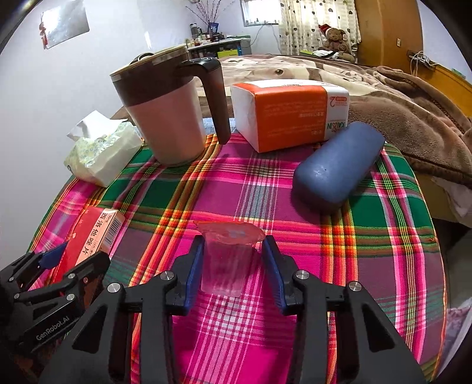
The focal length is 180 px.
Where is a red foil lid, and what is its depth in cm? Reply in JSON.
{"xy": [231, 233], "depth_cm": 11.8}
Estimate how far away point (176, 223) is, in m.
0.16
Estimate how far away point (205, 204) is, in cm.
16.5
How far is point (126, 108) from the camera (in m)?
0.16
